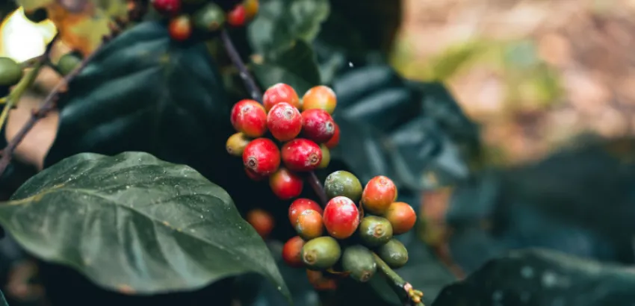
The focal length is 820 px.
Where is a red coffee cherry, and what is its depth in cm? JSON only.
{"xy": [341, 217], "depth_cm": 26.7}
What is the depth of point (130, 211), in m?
0.260
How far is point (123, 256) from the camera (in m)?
0.245
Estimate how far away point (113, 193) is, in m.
0.265
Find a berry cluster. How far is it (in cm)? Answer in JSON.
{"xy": [343, 189], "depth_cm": 28.4}
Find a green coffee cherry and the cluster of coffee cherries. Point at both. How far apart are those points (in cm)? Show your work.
Green coffee cherry: pixel (320, 253), depth ≈ 26.7 cm
Cluster of coffee cherries: pixel (348, 229), depth ≈ 26.9 cm
Gap in the image plane ≈ 1.2 cm
Depth gap = 26.9 − 26.7 = 0.2 cm
Distance = √(gap in the image plane² + depth gap²) = √(1.2² + 0.2²) = 1.2 cm
